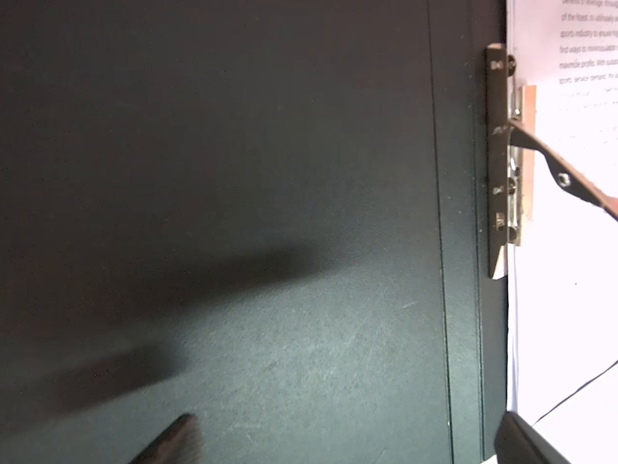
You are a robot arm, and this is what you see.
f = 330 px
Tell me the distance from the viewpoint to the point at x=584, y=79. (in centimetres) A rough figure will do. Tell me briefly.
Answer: From where the picture was taken, the point at x=584, y=79 is about 16 centimetres away.
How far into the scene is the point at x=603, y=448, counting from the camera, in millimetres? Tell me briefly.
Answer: Looking through the camera, the point at x=603, y=448 is about 233 millimetres away.
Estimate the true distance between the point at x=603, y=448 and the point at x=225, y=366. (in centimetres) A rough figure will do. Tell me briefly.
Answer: The estimated distance from the point at x=225, y=366 to the point at x=603, y=448 is 31 centimetres.
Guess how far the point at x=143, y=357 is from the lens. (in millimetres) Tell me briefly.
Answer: The point at x=143, y=357 appears at a camera distance of 109 millimetres.
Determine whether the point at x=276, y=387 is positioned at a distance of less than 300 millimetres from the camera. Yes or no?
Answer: yes
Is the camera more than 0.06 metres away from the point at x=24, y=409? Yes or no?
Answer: yes
